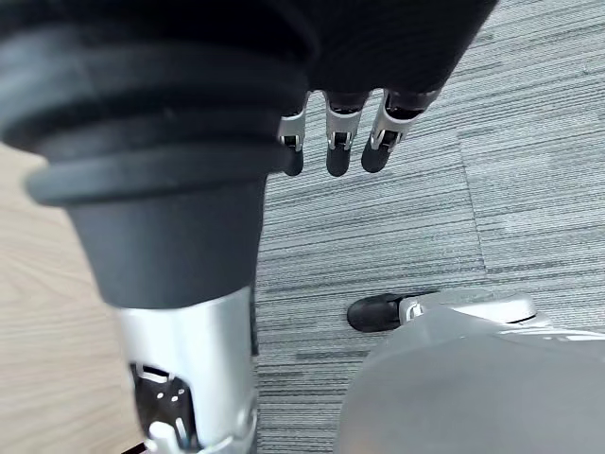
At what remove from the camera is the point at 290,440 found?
561 millimetres

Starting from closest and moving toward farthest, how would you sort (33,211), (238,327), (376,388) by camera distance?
(238,327), (376,388), (33,211)

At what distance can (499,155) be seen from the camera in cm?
54.0

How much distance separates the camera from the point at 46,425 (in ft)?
1.031

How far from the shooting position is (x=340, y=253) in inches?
23.75

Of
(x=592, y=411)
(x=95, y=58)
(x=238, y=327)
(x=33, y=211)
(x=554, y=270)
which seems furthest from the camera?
(x=554, y=270)

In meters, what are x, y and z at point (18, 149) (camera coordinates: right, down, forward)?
(-0.051, -0.016, 0.051)

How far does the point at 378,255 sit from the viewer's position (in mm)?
578

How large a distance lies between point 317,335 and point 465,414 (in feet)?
1.609

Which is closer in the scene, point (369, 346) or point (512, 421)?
point (512, 421)

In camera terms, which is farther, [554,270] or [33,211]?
[554,270]

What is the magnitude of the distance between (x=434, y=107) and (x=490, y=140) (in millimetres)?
130

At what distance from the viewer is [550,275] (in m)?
0.480

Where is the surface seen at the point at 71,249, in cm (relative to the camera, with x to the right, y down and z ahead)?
(-29.5, 1.4, 37.2)

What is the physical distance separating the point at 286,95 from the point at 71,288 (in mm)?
433

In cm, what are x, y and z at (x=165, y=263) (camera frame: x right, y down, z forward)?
(-2.5, 0.5, 5.4)

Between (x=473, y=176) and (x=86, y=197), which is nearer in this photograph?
(x=86, y=197)

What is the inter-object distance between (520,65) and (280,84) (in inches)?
29.61

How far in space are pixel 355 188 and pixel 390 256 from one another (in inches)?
6.52

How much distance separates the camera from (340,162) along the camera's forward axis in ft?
0.624

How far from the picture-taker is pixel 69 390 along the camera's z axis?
1.131ft

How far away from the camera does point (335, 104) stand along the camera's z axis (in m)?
0.120
